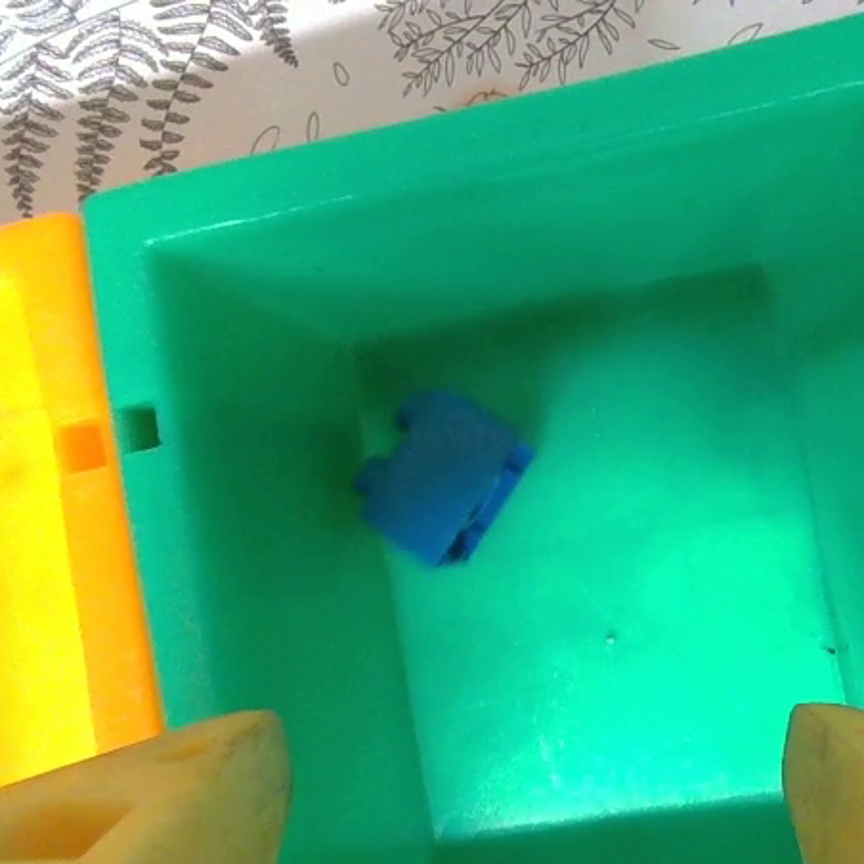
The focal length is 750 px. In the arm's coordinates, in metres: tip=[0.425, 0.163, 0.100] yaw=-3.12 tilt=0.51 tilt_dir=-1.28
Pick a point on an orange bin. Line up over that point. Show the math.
Orange bin: at (31, 660)
Going straight down, the gripper lands at: (584, 630)
Error right in the image ≈ -0.140 m
Error up in the image ≈ -0.008 m
Image right, in the arm's axes = (cos(yaw), sin(yaw)) = (cos(-3.12), sin(-3.12)) = (-1.000, -0.022)
Image up, in the arm's axes = (-sin(yaw), cos(yaw)) = (0.022, -1.000)
Move = error right × image right + error up × image up = -0.140 × (-1.000, -0.022) + (-0.008) × (0.022, -1.000) = (0.140, 0.011) m
New position = tip + move = (0.425, 0.163) + (0.140, 0.011) = (0.565, 0.174) m
Length of the move = √(0.140² + 0.011²) = 0.140 m
Lined up before the move (within 0.02 m)? 0.140 ≥ 0.02, so no
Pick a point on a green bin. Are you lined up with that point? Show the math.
Green bin: at (715, 268)
Going straight down, the gripper lands at: (584, 630)
Error right in the image ≈ 0.032 m
Error up in the image ≈ 0.079 m
Image right, in the arm's axes = (cos(yaw), sin(yaw)) = (cos(-3.12), sin(-3.12)) = (-1.000, -0.022)
Image up, in the arm's axes = (-sin(yaw), cos(yaw)) = (0.022, -1.000)
Move = error right × image right + error up × image up = 0.032 × (-1.000, -0.022) + 0.079 × (0.022, -1.000) = (-0.030, -0.080) m
New position = tip + move = (0.425, 0.163) + (-0.030, -0.080) = (0.395, 0.083) m
Length of the move = √((-0.030)² + (-0.080)²) = 0.085 m
Lined up (within 0.02 m)? 0.085 ≥ 0.02, so no
